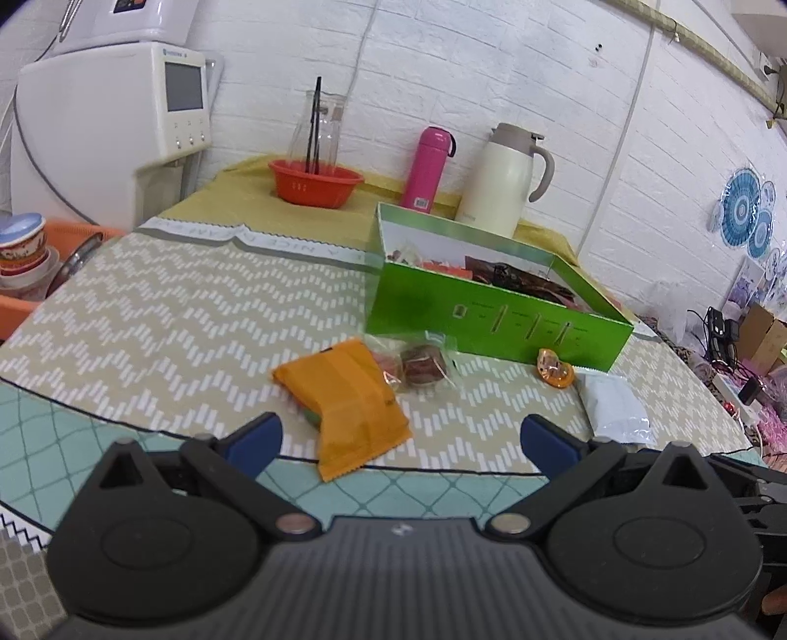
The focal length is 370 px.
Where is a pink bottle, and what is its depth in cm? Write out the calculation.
Location: (427, 168)
Endpoints: (411, 164), (442, 173)
Span in pixels = sqrt((442 - 411)**2 + (173 - 164)**2) = 32 px
True span ~ 6.4 cm
Depth = focal length * true span / span in pixels = 370 * 6.4 / 32 = 74.0 cm
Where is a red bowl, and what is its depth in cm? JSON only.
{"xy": [315, 185], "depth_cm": 58.1}
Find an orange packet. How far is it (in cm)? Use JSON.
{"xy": [347, 399], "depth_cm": 20.3}
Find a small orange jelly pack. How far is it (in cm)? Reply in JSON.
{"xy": [556, 369], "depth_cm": 33.0}
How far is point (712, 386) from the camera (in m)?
0.71
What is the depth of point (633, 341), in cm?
51.4
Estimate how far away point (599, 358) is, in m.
0.36
